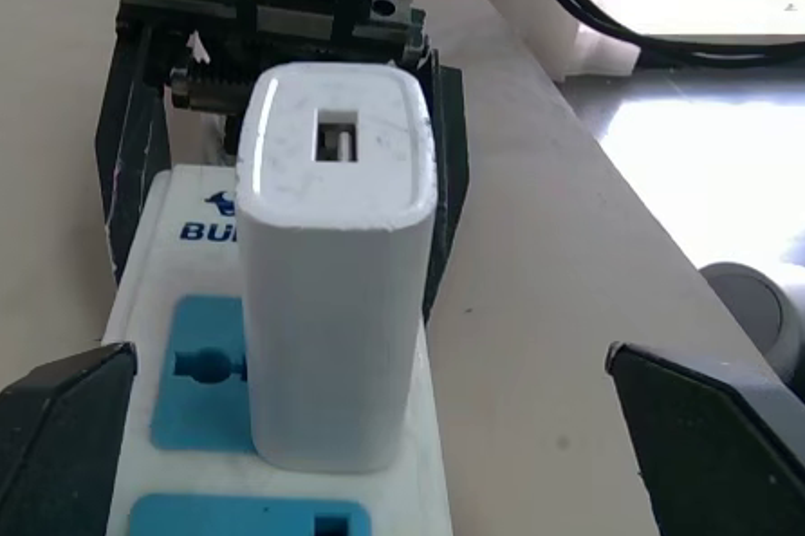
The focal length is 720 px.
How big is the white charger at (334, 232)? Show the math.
Actual span ≈ 6.3 cm
Opposite edges: (323, 470), (342, 64)
Span in pixels = sqrt((342 - 323)^2 + (470 - 64)^2) = 406 px
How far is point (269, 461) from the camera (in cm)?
11.2
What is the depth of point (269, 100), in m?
0.105
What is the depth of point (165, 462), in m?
0.111
